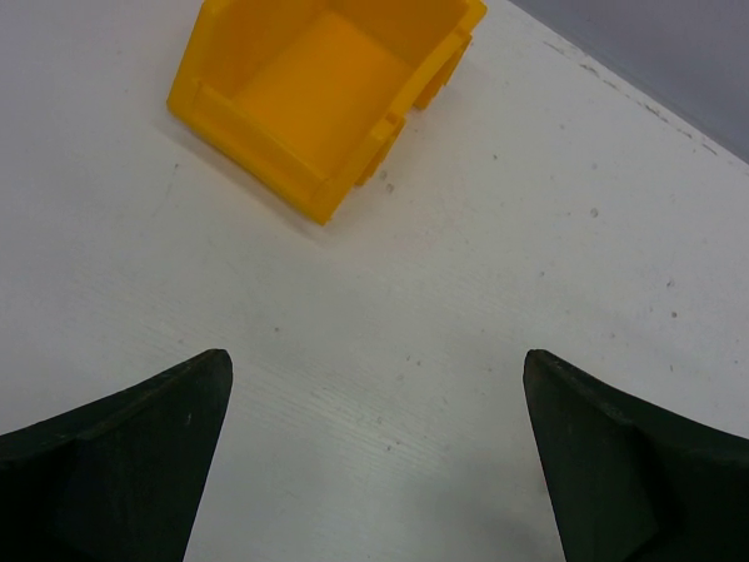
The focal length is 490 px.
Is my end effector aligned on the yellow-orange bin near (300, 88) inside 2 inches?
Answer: No
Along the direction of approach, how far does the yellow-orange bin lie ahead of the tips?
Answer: Roughly 10.8 inches
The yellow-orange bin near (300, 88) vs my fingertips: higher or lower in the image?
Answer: Higher
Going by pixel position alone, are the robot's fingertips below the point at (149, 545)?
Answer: No
